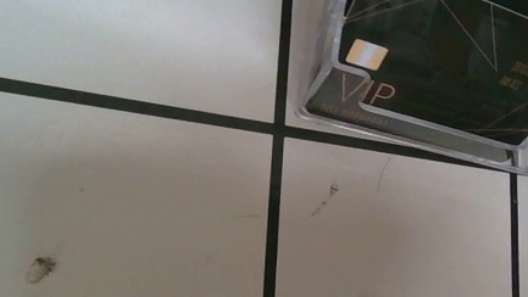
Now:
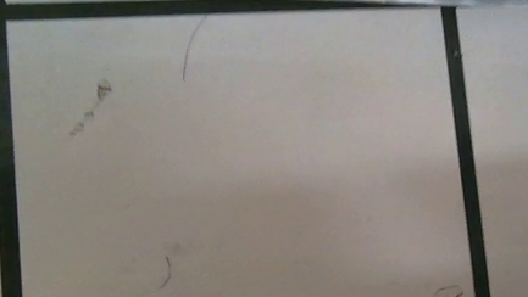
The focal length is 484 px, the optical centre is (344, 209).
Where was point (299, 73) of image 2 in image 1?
[437, 199]
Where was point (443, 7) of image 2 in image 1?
[511, 173]
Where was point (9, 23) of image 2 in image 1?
[285, 138]
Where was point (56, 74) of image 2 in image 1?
[308, 175]
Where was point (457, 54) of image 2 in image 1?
[515, 202]
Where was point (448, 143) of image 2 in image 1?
[507, 253]
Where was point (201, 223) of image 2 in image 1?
[378, 282]
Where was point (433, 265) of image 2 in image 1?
out of view
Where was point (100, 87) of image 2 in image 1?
[332, 187]
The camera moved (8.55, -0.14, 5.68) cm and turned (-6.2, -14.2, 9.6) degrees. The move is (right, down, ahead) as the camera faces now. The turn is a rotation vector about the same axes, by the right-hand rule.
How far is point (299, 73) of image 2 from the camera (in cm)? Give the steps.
Same point in image 1: (437, 199)
Lens distortion: small
Corrected for the turn = (437, 199) rotated by (6.2, 14.2, -9.6) degrees = (564, 116)
Disparity in x = 564 - 299 = 265 px
Pixels from centre = 564 - 344 = 220 px
Depth = (focal length × move right - pixels from centre × move ahead) / disparity = (484 × 8.55 - 220 × 5.68) / 265 = (4138.2 - 1249.6) / 265 = 2888.6 / 265 = 10.9 cm
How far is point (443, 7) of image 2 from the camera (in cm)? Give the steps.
Same point in image 1: (511, 173)
Lens distortion: small
Corrected for the turn = (511, 173) rotated by (6.2, 14.2, -9.6) degrees = (651, 69)
Disparity in x = 651 - 443 = 208 px
Pixels from centre = 651 - 344 = 307 px
Depth = (focal length × move right - pixels from centre × move ahead) / disparity = (484 × 8.55 - 307 × 5.68) / 208 = (4138.2 - 1743.76) / 208 = 2394.44 / 208 = 11.5 cm
